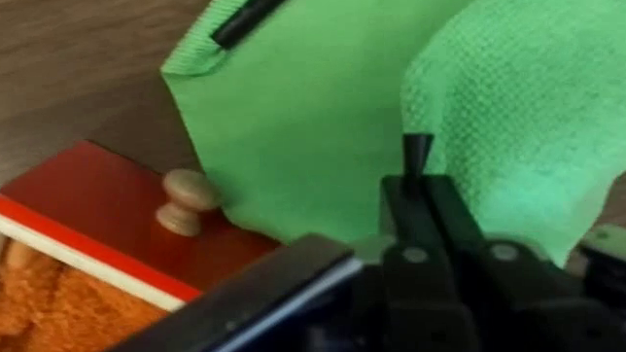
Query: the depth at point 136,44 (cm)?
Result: 31.9 centimeters
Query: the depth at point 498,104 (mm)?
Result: 184 millimeters
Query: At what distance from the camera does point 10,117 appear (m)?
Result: 0.336 meters
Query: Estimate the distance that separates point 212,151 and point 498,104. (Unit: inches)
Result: 6.3 inches
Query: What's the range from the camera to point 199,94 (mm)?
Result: 312 millimeters
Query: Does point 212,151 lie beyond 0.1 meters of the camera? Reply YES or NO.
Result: YES
